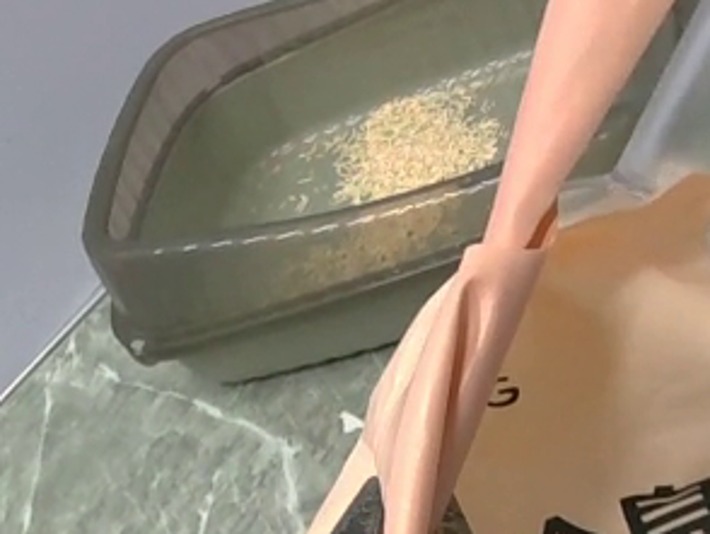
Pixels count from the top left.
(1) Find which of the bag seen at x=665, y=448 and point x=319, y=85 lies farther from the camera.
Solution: Point x=319, y=85, by depth.
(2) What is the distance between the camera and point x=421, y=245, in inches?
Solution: Roughly 17.7 in from the viewpoint.
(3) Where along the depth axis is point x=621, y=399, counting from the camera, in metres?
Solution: Maybe 0.165 m.
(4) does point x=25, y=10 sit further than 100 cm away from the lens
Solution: No.
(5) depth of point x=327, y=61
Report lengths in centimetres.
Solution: I'd say 67.2 cm.
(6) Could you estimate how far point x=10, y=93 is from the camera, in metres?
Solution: Maybe 0.685 m.
